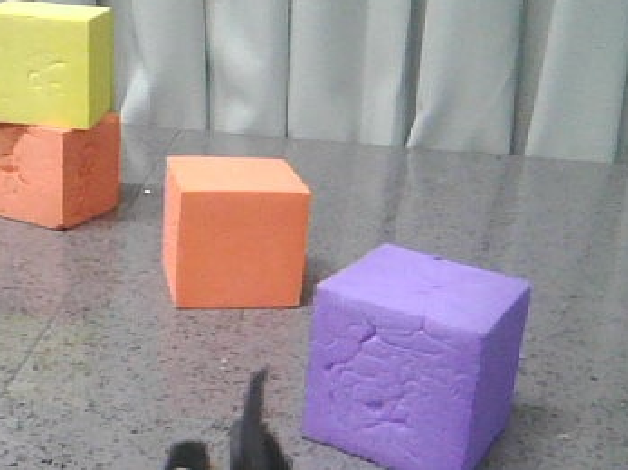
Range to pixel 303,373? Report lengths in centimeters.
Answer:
It's roughly 37.1 centimeters from the lens.
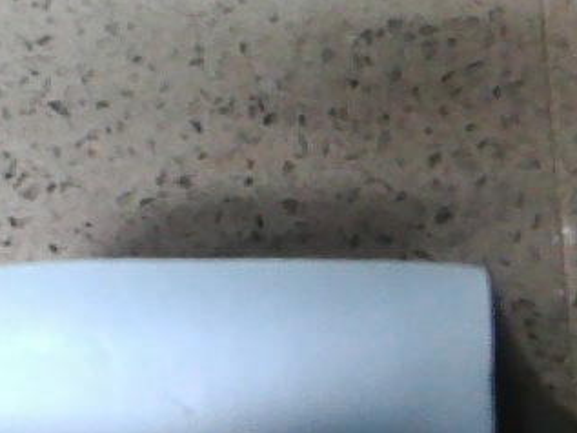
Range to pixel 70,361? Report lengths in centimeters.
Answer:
It's roughly 9.3 centimeters from the lens.
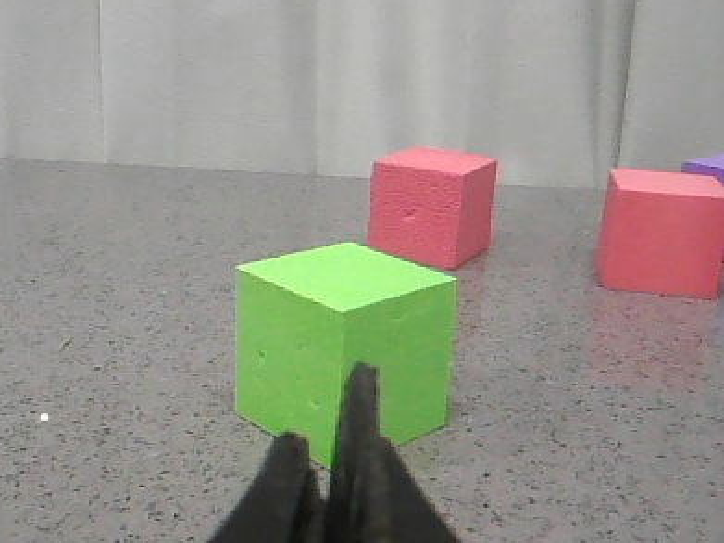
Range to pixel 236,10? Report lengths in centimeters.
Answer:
It's roughly 75.6 centimeters from the lens.
